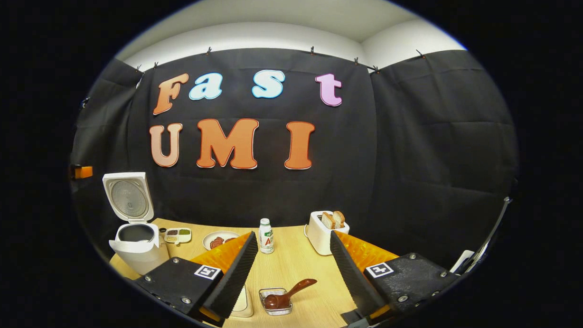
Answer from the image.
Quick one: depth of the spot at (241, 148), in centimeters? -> approximately 81.4 cm
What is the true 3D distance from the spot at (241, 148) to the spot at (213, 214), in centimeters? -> approximately 50.8 cm
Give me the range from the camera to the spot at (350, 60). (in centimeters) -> approximately 87.6 cm
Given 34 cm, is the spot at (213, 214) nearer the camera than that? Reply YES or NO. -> NO
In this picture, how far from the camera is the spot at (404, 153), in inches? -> approximately 28.1 in
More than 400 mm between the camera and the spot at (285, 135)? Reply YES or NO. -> YES
